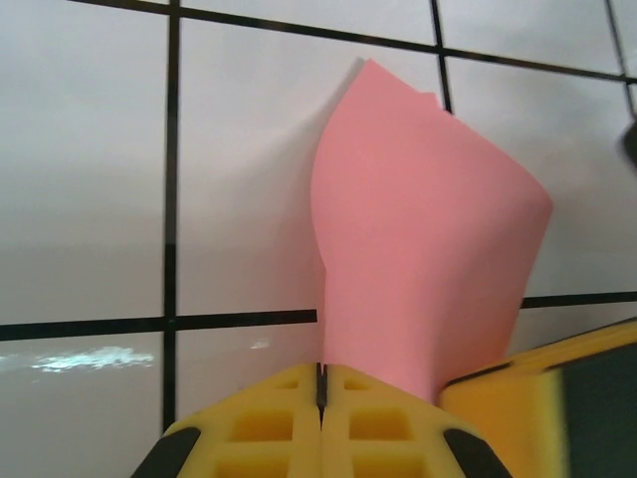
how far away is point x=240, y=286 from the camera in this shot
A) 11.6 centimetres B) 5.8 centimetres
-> A
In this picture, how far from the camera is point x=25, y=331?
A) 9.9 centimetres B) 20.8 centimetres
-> A
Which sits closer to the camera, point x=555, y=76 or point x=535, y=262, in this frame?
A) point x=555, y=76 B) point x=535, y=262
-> B
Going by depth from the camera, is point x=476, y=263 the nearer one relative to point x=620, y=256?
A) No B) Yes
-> B
